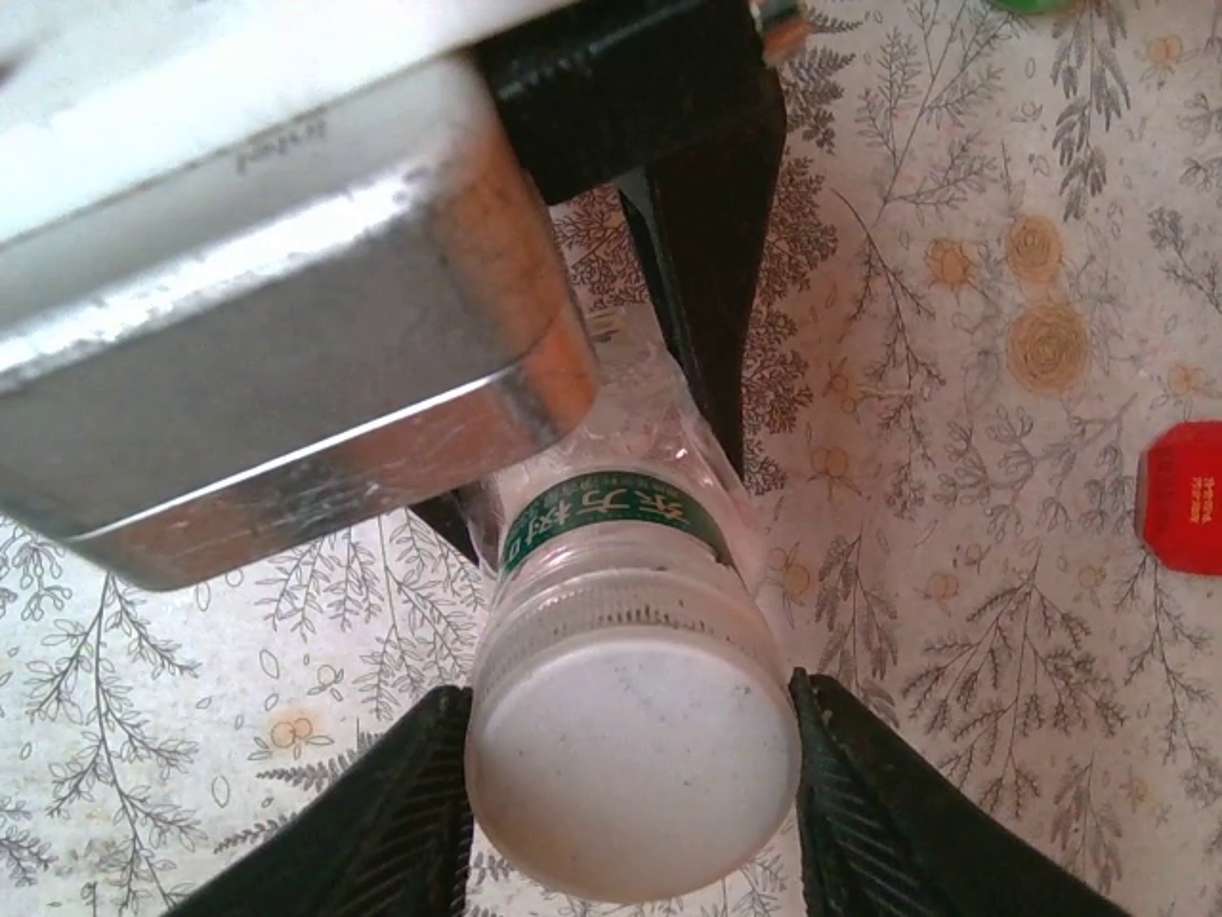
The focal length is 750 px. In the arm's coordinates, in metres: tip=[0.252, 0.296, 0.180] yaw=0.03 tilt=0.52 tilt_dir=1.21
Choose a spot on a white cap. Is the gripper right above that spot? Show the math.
White cap: at (634, 755)
Going straight down, the gripper lands at: (629, 714)
Error right in the picture ≈ -0.003 m
Error up in the picture ≈ 0.001 m
Picture right, in the arm's axes = (cos(yaw), sin(yaw)) = (cos(0.03), sin(0.03)) = (1.000, 0.030)
Picture up, in the arm's axes = (-sin(yaw), cos(yaw)) = (-0.030, 1.000)
Move = error right × picture right + error up × picture up = -0.003 × (1.000, 0.030) + 0.001 × (-0.030, 1.000) = (-0.003, 0.001) m
New position = tip + move = (0.252, 0.296) + (-0.003, 0.001) = (0.249, 0.297) m
Length of the move = √((-0.003)² + 0.001²) = 0.003 m
Lined up (within 0.02 m)? 0.003 < 0.02, so yes
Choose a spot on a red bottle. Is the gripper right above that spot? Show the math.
Red bottle: at (1182, 497)
Going straight down, the gripper lands at: (629, 714)
Error right in the picture ≈ 0.253 m
Error up in the picture ≈ 0.018 m
Picture right, in the arm's axes = (cos(yaw), sin(yaw)) = (cos(0.03), sin(0.03)) = (1.000, 0.030)
Picture up, in the arm's axes = (-sin(yaw), cos(yaw)) = (-0.030, 1.000)
Move = error right × picture right + error up × picture up = 0.253 × (1.000, 0.030) + 0.018 × (-0.030, 1.000) = (0.252, 0.026) m
New position = tip + move = (0.252, 0.296) + (0.252, 0.026) = (0.504, 0.322) m
Length of the move = √(0.252² + 0.026²) = 0.253 m
Lined up (within 0.02 m)? 0.253 ≥ 0.02, so no
